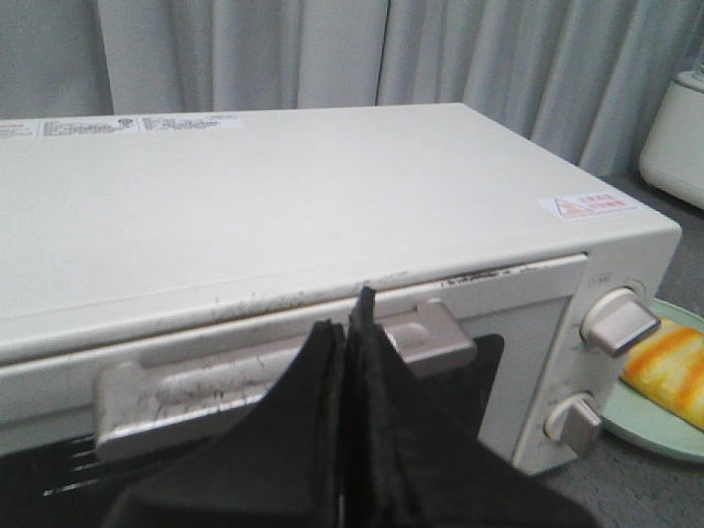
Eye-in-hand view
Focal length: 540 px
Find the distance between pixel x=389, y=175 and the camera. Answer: roughly 30.3 cm
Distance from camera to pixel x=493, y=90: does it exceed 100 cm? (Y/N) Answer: N
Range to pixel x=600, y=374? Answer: roughly 32.1 cm
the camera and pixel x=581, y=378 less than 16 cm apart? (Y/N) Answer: N
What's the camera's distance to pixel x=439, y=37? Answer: roughly 60.9 cm
